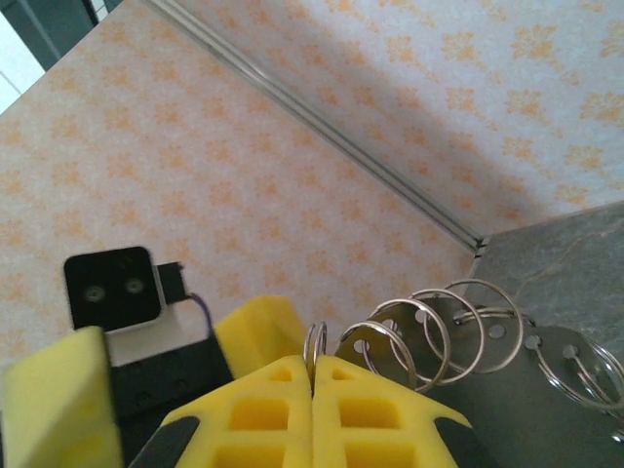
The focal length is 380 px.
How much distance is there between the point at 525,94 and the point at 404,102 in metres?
0.205

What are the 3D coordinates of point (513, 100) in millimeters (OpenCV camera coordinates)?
(287, -189, 550)

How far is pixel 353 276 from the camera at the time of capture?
829mm

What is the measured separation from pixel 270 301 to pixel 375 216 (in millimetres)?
751

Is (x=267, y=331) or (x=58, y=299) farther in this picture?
(x=58, y=299)

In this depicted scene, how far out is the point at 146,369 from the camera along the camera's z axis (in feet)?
0.551

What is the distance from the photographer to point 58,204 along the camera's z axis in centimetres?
69.7

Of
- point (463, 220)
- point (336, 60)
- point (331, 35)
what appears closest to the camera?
point (331, 35)

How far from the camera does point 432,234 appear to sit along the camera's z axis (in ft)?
2.944

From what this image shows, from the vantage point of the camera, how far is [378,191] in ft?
2.881

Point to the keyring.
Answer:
[390, 336]

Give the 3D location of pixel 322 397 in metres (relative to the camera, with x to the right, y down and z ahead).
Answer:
(0.001, 0.031, 0.070)

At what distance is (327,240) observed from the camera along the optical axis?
2.708 ft

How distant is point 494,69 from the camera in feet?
1.726

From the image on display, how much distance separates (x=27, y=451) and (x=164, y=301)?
0.360 feet

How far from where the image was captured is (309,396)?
7.1 centimetres

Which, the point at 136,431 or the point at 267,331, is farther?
the point at 136,431

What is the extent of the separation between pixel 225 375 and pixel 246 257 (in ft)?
1.975
